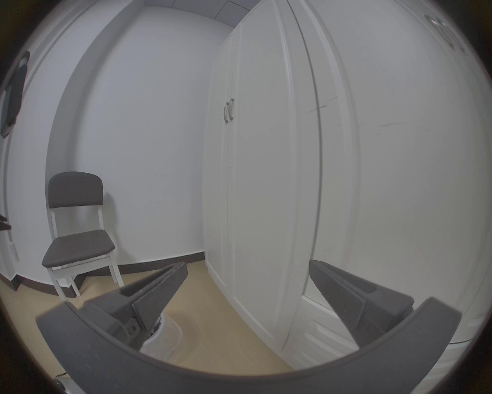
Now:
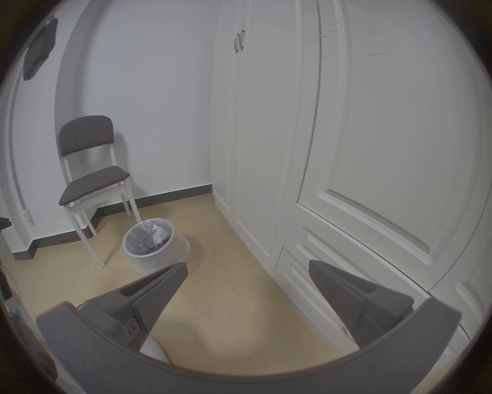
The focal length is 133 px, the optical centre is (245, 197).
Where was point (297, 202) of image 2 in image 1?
[303, 294]
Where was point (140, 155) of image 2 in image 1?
[129, 219]
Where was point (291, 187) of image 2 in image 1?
[294, 279]
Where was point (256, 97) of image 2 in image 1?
[248, 175]
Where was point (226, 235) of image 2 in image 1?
[223, 312]
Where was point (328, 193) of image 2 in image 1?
hidden
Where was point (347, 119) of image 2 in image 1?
[356, 211]
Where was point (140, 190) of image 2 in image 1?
[128, 255]
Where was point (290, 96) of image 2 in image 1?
[286, 180]
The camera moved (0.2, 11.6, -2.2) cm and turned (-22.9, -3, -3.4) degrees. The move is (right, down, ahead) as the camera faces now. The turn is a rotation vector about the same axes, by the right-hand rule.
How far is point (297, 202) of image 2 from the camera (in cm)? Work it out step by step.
Same point in image 1: (303, 294)
Lens distortion: too large to triangulate
Depth ≈ 37.0 cm
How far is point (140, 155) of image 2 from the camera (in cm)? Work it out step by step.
Same point in image 1: (129, 219)
Lens distortion: too large to triangulate
Depth ≈ 84.2 cm
